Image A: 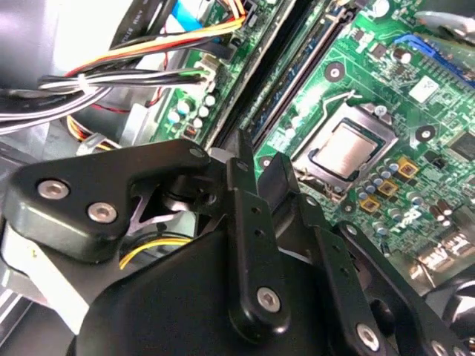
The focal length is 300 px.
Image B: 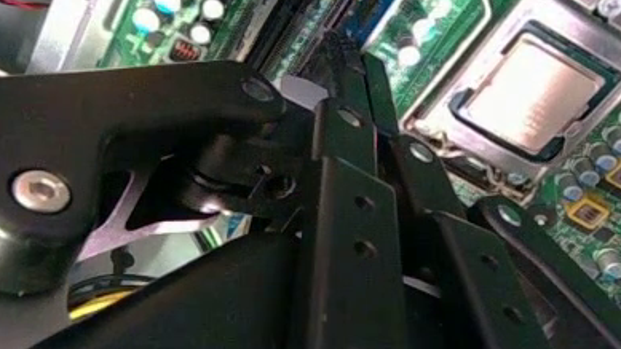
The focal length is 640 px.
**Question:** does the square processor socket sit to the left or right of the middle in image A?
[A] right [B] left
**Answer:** [A] right

